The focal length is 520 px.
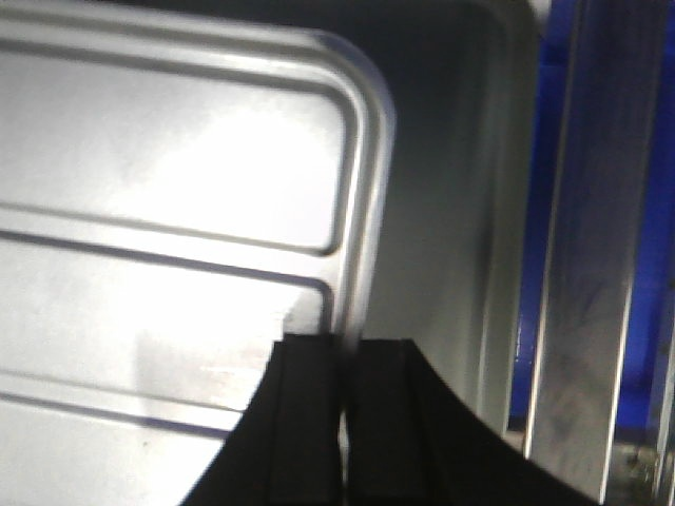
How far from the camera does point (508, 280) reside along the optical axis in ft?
0.717

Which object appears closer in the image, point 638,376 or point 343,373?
point 343,373

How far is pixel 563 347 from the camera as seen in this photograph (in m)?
0.219

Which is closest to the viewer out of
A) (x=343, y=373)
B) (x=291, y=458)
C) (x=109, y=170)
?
(x=291, y=458)

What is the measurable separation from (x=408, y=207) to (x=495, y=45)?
0.249 feet

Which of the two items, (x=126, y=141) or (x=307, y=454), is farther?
(x=126, y=141)

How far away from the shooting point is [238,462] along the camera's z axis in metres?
0.074

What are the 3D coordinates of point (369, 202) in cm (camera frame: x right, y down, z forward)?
(0.8, -0.8, 12.4)

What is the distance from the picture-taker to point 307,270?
128 millimetres

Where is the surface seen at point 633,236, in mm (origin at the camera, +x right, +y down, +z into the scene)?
(121, 1, 214)

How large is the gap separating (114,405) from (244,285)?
5.0cm

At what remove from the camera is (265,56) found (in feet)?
0.393

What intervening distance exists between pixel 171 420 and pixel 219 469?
0.076 metres

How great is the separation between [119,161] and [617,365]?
0.200 m

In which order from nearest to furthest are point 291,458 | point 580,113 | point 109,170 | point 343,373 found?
point 291,458
point 343,373
point 109,170
point 580,113

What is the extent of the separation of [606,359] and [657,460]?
0.147ft

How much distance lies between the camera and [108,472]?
144 millimetres

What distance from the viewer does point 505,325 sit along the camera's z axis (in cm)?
21.7

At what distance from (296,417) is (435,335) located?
0.473 ft

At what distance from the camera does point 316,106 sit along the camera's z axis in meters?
0.124

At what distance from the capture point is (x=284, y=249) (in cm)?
12.9

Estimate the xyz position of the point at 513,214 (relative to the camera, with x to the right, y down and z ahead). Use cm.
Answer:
(7.4, -0.9, 22.1)

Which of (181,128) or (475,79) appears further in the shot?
(475,79)
